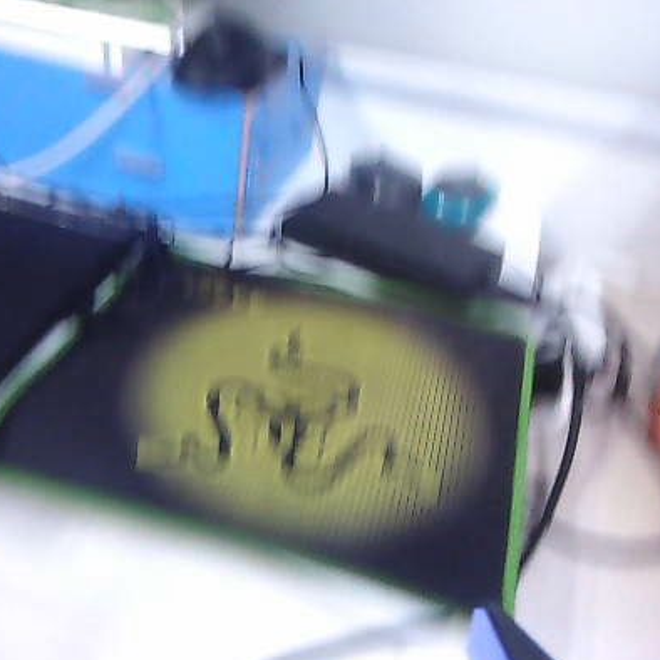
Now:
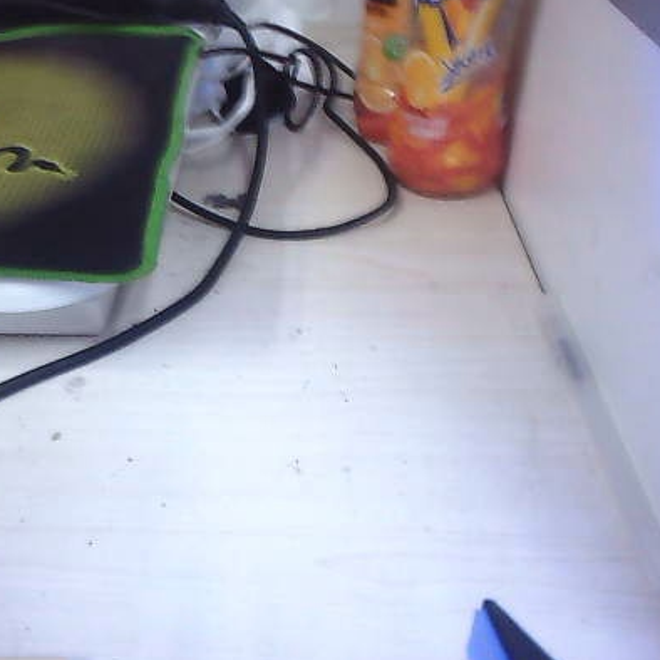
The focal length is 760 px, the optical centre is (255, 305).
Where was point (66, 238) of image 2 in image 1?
[438, 564]
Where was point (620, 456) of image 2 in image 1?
out of view
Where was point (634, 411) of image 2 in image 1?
out of view
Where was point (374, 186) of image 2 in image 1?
out of view
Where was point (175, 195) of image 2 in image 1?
hidden
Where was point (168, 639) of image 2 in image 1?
out of view
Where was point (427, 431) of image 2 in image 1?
out of view
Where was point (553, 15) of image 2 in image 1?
out of view
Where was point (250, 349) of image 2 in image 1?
out of view
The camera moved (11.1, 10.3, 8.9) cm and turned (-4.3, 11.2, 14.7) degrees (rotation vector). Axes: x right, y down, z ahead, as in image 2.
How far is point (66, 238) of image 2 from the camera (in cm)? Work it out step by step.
In image 1: (438, 564)
Lens distortion: small
With the camera's turn undone = (438, 564) rotated by (4.3, -11.2, -14.7) degrees = (334, 462)
Shift in x = 334 − 66 = 268 px
Pixels from centre = 334 − 255 = 79 px
Depth = (focal length × move right − pixels from centre × move ahead) ÷ shift = (760 × 11.1 − 79 × 8.9) ÷ 268 = (8436 − 703.1) ÷ 268 = 7732.9 ÷ 268 = 28.9 cm
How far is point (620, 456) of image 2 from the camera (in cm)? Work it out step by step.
In image 1: out of view, so can't triangulate
Depth by eye ≈ 27.8 cm
